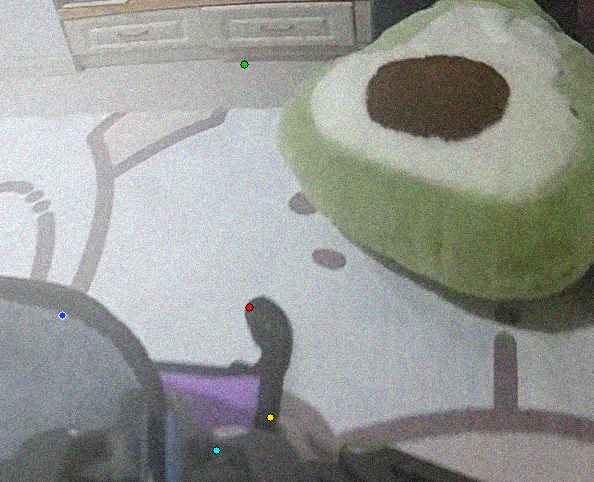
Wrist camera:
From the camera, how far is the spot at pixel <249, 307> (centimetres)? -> 29.6 cm
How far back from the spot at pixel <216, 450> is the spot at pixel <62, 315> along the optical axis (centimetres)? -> 6.0 cm
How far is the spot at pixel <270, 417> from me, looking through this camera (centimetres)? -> 24.9 cm
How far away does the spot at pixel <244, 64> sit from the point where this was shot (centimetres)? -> 197.2 cm
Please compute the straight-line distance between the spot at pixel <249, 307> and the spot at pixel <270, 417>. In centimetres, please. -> 6.4 cm
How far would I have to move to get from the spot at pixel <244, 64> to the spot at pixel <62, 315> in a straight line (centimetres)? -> 191.3 cm
